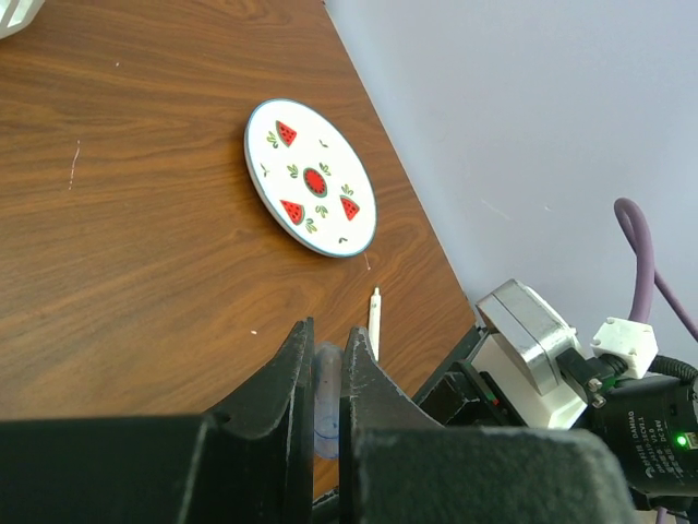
- Tell me how far into the scene the spot at pixel (622, 263) sits, measured from the camera.
- 648 mm
- the depth at the spot at pixel (513, 30)?
- 657 mm
- Give me the range from the camera to the spot at pixel (146, 380).
- 301 mm
- Checking: how far is the spot at pixel (510, 390) from the spot at pixel (101, 219)?
- 305 mm
- Which is nearest the camera out of the spot at pixel (101, 219) and the spot at pixel (366, 193)?
- the spot at pixel (101, 219)
- How far away does the spot at pixel (441, 362) sit from the point where this was shot?
- 606 mm
- How far off is the spot at pixel (510, 390) from whoever took this picture?
- 213 mm
